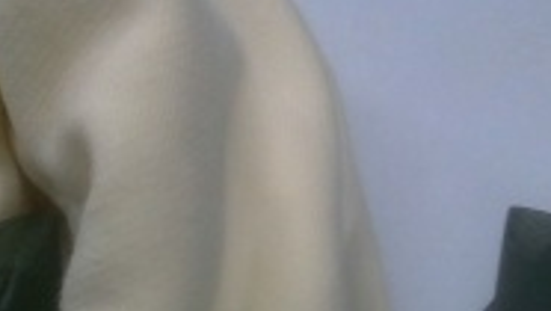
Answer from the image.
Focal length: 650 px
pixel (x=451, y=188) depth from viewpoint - 0.17 meters
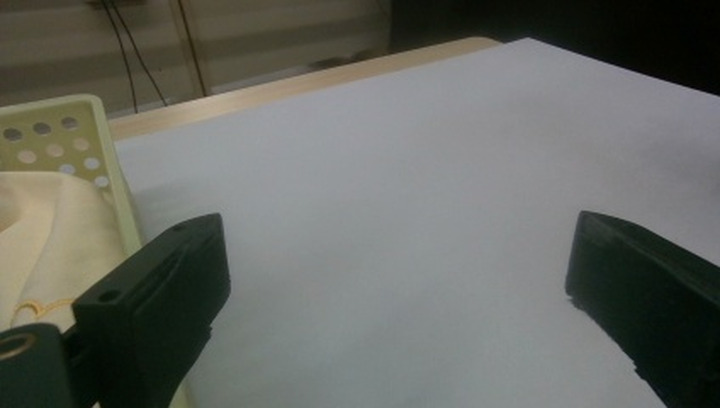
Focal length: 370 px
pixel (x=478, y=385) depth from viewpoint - 0.19 meters
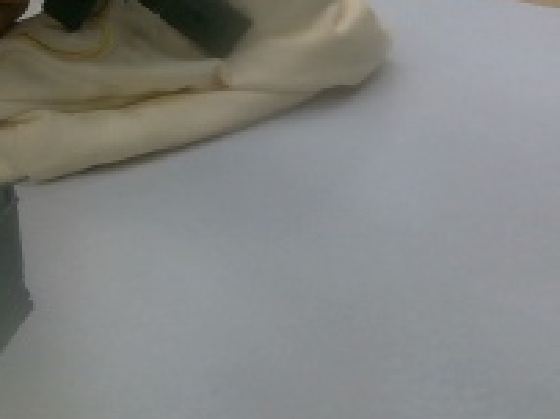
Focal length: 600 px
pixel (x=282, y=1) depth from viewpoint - 0.27 meters
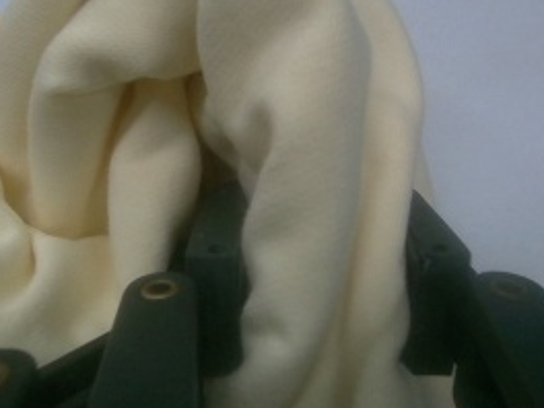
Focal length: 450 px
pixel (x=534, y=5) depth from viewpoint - 0.20 meters
